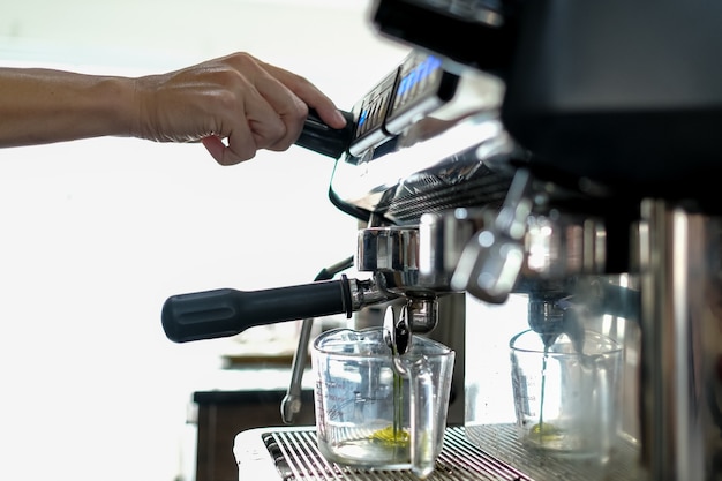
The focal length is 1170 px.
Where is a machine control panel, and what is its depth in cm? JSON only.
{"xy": [400, 100], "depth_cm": 68.4}
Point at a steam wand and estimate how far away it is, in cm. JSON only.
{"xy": [302, 352], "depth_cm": 94.6}
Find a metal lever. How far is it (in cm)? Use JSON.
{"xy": [497, 247], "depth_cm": 58.2}
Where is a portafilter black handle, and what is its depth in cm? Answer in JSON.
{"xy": [249, 308], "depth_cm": 77.3}
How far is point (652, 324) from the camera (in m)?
0.59
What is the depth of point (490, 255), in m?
0.58
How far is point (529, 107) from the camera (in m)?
0.56
